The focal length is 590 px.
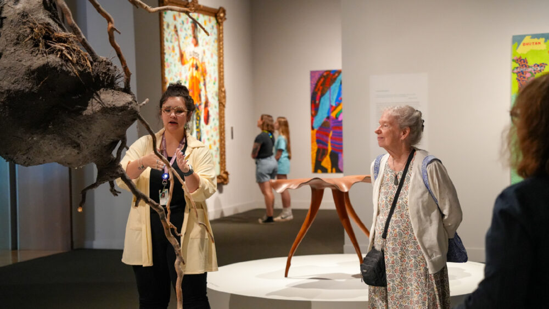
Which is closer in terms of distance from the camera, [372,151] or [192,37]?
[372,151]

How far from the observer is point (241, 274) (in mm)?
4582

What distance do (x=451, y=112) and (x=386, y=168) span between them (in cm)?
299

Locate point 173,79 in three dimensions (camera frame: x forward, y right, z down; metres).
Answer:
(8.06, -1.38, -1.02)

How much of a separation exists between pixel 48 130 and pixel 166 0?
694cm

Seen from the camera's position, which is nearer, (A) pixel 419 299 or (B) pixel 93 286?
(A) pixel 419 299

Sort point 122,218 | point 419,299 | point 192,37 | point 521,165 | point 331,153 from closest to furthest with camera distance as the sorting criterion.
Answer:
point 521,165, point 419,299, point 122,218, point 192,37, point 331,153

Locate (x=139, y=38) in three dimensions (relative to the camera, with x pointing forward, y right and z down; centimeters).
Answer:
(716, -163, -140)

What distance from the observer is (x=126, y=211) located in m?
7.03

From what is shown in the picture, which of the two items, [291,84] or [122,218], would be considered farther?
[291,84]

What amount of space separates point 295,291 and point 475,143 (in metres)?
2.81

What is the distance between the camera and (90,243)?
726 cm

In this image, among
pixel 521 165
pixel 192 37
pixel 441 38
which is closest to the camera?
pixel 521 165

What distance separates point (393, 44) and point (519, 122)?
16.5ft

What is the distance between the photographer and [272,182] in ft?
14.2

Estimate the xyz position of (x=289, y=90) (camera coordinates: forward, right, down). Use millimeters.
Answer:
(11180, 285, -1203)

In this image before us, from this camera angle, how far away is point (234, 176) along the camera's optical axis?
10.5 meters

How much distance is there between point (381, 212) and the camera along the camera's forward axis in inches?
121

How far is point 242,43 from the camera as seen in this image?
10.9 metres

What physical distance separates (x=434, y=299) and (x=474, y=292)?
1955mm

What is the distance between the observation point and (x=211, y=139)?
9484 millimetres

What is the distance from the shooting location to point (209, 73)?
9.51 metres

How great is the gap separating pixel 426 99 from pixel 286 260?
2150 mm
